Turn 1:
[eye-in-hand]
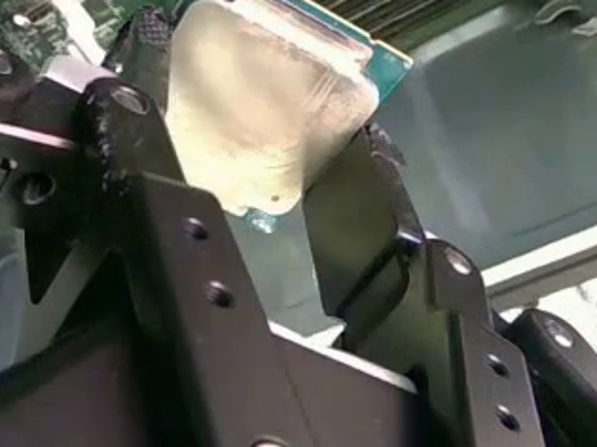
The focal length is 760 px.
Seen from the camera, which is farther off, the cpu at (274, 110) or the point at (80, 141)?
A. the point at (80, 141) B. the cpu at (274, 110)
B
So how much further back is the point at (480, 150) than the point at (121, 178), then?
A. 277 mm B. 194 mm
B
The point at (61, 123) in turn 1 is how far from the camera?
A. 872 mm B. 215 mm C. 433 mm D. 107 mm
D
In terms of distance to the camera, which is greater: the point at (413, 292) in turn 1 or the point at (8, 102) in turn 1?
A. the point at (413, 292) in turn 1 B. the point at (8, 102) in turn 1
A
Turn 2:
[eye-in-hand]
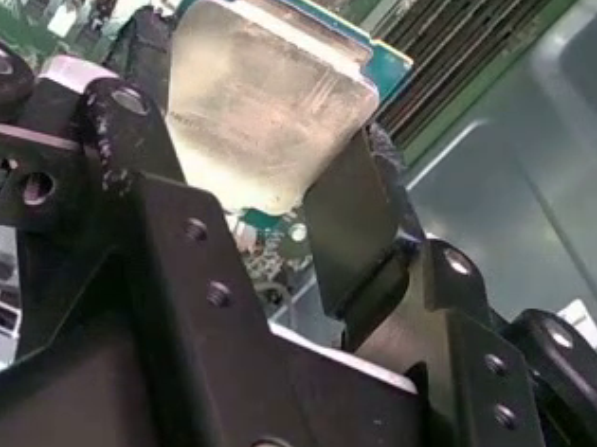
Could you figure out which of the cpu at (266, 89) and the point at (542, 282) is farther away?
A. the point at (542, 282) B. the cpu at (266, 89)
A
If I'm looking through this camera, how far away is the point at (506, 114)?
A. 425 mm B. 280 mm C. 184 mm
B
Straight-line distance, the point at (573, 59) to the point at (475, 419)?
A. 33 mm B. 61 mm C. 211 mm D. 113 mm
C
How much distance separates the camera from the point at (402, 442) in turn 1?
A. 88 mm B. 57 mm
A
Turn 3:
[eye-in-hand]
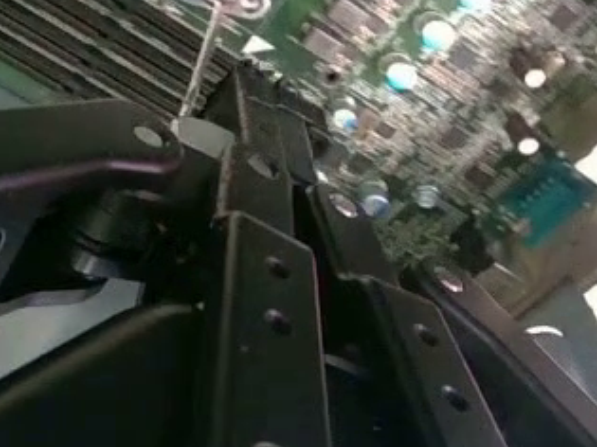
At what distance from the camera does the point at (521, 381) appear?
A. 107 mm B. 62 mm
A
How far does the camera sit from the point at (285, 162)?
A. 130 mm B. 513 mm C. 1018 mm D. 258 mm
A
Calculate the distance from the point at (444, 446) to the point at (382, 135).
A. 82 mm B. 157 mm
B
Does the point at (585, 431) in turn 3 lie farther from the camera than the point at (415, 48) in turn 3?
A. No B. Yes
A
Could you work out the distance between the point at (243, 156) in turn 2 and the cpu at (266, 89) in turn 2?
17 mm
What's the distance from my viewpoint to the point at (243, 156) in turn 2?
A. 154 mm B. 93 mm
A
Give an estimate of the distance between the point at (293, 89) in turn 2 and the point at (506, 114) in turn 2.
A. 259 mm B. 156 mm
B
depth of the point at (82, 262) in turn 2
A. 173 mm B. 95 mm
B
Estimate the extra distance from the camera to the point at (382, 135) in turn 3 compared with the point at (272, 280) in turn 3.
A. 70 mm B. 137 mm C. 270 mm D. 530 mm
B
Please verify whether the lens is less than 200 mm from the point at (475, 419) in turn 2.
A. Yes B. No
A
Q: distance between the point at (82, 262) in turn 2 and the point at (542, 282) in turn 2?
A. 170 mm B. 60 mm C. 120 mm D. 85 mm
A
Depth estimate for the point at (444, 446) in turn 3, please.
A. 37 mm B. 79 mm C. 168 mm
B
